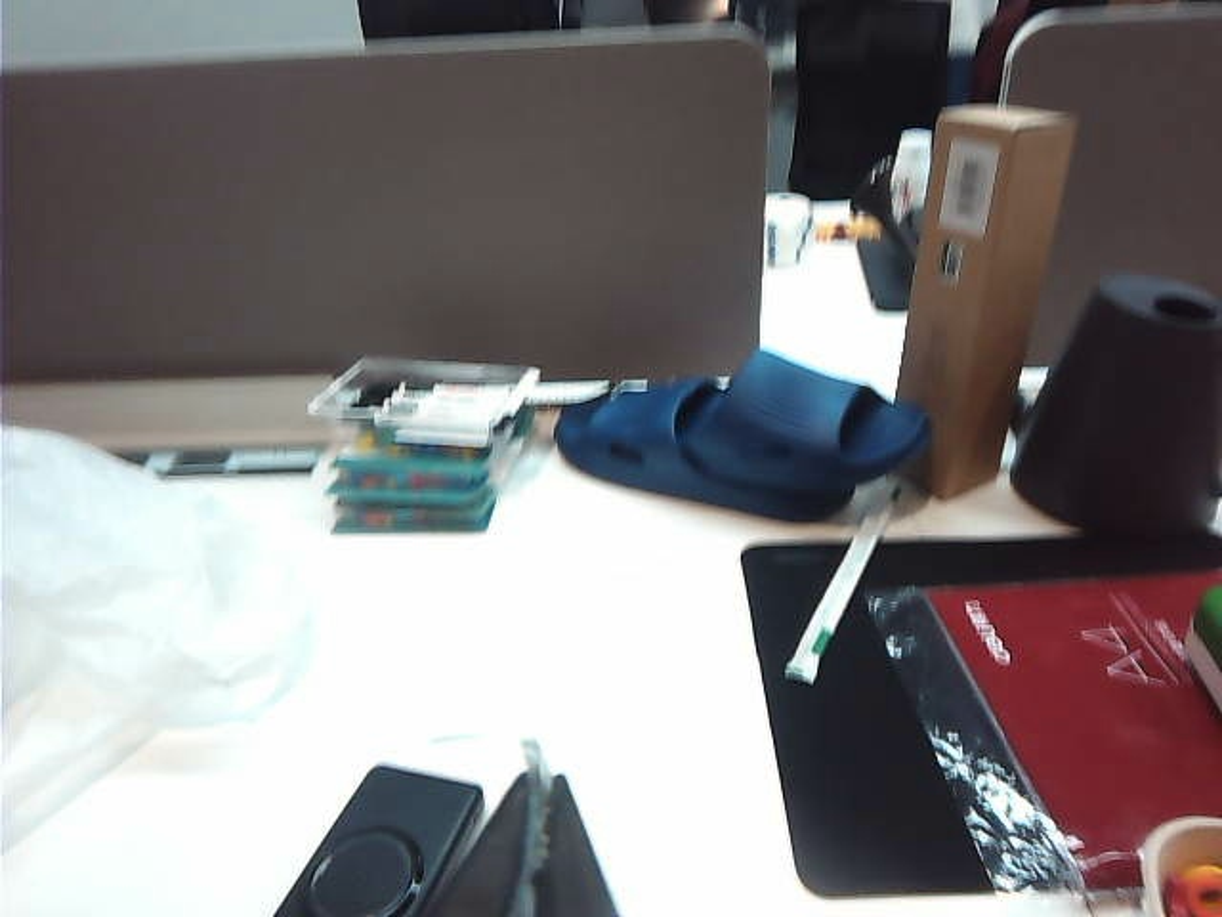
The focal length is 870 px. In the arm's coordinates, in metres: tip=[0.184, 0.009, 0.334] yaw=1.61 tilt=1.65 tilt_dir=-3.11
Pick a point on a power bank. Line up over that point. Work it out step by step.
Power bank: at (382, 853)
Where the gripper would land: below the image
Gap right in the image ≈ -0.131 m
Gap up in the image ≈ 0.225 m
Image right, in the arm's axes = (cos(yaw), sin(yaw)) = (cos(1.61), sin(1.61)) = (-0.039, 0.999)
Image up, in the arm's axes = (-sin(yaw), cos(yaw)) = (-0.999, -0.039)
Move = gap right × image right + gap up × image up = -0.131 × (-0.039, 0.999) + 0.225 × (-0.999, -0.039) = (-0.220, -0.140) m
Target = tip + move = (0.184, 0.009) + (-0.220, -0.140) = (-0.036, -0.131) m
Distance to move = √((-0.220)² + (-0.140)²) = 0.261 m
Lined up before the move (within 0.02 m)? 0.261 ≥ 0.02, so no
